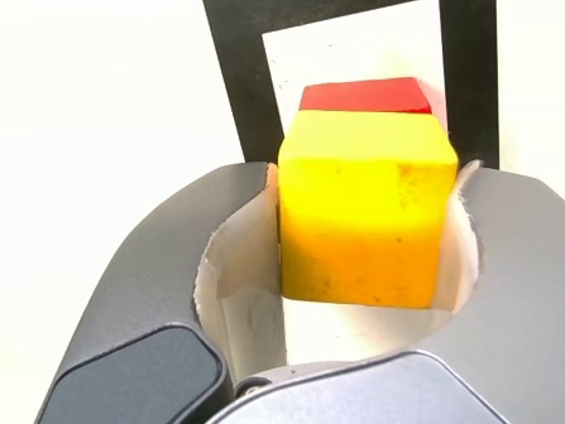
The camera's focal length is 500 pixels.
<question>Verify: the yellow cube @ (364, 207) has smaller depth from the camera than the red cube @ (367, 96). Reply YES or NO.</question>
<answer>YES</answer>
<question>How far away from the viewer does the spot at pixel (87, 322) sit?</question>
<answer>7.6 cm</answer>
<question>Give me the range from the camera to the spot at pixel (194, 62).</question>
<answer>18.3 cm</answer>
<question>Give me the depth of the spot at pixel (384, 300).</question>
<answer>11.3 cm</answer>
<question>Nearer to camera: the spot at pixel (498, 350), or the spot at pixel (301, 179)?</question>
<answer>The spot at pixel (498, 350)</answer>
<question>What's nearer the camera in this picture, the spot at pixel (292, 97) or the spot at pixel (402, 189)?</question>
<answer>The spot at pixel (402, 189)</answer>
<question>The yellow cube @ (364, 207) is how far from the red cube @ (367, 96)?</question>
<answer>6.7 cm</answer>
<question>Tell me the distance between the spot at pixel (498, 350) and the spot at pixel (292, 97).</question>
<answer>13.9 cm</answer>
